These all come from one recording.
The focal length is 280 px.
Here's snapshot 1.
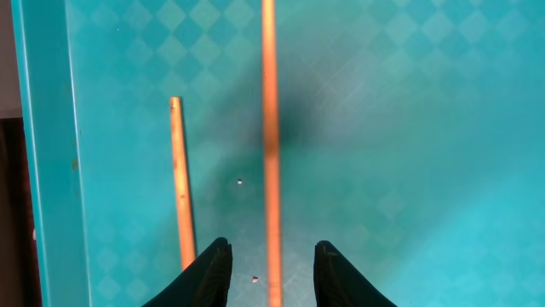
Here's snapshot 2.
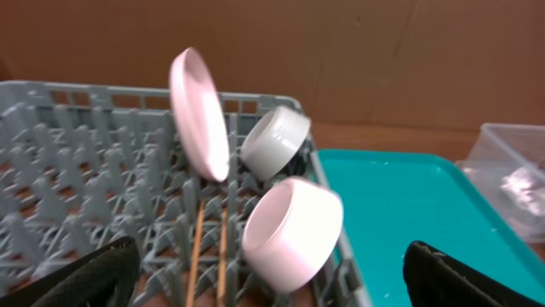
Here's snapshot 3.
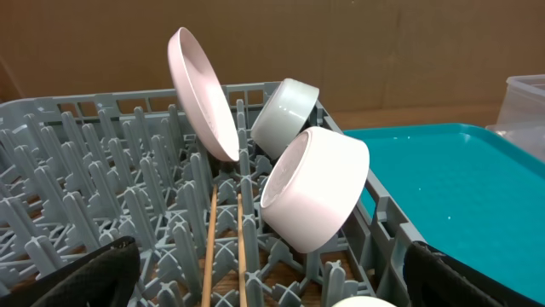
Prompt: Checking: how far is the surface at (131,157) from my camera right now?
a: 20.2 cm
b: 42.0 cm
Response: b

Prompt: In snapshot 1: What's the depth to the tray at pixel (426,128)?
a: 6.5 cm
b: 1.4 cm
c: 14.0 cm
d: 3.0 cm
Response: c

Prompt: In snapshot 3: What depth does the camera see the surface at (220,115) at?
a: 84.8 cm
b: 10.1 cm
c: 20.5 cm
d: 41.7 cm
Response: d

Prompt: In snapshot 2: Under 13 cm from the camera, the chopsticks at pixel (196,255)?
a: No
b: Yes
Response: a

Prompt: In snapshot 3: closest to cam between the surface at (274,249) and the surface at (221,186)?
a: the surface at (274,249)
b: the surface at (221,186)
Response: a

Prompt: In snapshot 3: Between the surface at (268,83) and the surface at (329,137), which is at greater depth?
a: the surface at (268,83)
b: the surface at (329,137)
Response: a

